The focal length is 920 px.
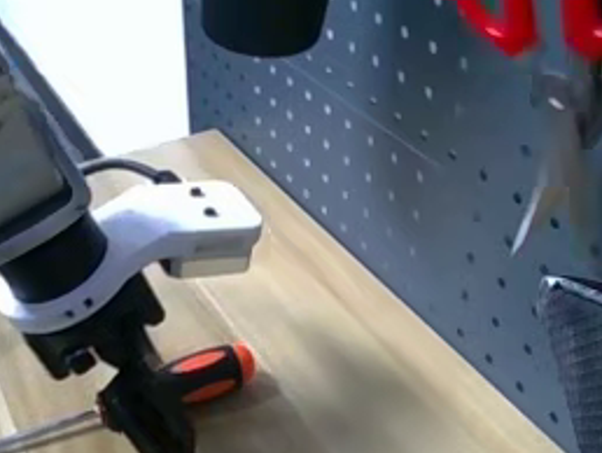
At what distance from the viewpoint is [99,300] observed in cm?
39.3

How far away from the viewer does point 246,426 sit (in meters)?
0.468

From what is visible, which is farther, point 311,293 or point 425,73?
point 311,293

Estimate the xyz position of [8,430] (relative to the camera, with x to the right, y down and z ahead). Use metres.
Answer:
(-0.151, 0.106, 0.460)

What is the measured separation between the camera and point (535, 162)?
0.421m

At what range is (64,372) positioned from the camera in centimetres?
41.7

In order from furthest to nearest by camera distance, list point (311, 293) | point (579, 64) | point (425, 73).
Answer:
point (311, 293)
point (425, 73)
point (579, 64)

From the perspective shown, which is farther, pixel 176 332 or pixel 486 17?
pixel 176 332

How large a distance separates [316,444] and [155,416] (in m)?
0.085

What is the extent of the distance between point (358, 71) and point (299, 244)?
126 mm

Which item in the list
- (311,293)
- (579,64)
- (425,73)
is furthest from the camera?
(311,293)

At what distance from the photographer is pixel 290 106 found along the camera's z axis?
2.063ft

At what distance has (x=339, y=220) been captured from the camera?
1.984 feet

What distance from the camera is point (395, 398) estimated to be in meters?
0.488

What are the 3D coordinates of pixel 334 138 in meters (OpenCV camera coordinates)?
(0.020, -0.054, 0.581)

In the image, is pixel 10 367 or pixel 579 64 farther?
pixel 10 367

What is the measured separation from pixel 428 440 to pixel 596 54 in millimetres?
225

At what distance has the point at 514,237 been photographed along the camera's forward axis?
17.78 inches

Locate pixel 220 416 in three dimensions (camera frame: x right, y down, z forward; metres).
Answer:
(-0.041, 0.098, 0.472)

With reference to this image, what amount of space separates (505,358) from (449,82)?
14.1 cm

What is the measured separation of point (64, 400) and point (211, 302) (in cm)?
11.4

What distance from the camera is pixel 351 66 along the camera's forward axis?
1.770 feet
